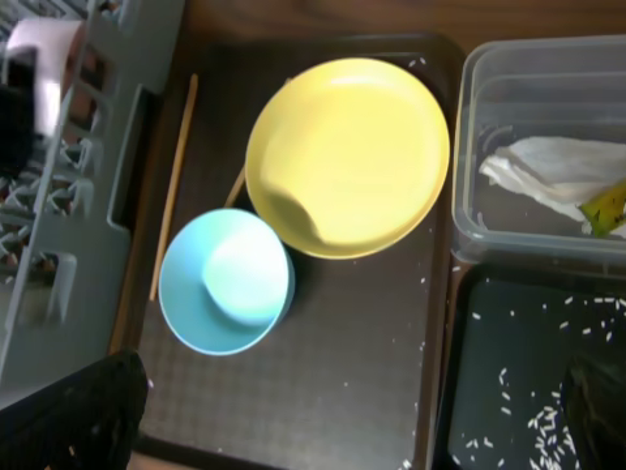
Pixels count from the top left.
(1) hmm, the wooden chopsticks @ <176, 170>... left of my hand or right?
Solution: left
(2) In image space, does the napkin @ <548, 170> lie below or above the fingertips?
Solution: Above.
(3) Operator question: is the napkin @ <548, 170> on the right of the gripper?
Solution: Yes.
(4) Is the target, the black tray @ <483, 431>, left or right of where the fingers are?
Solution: right
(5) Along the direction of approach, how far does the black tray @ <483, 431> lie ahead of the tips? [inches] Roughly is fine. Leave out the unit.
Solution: 6
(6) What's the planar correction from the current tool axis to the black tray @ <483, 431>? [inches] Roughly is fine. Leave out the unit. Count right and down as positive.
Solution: [4, 8]
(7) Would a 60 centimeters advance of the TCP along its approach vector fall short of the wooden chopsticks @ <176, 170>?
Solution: No.
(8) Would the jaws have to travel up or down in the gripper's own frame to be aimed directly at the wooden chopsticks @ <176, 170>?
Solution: down
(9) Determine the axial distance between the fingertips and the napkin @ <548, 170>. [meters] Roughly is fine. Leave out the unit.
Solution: 0.24
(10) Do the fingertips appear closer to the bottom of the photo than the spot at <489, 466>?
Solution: No.
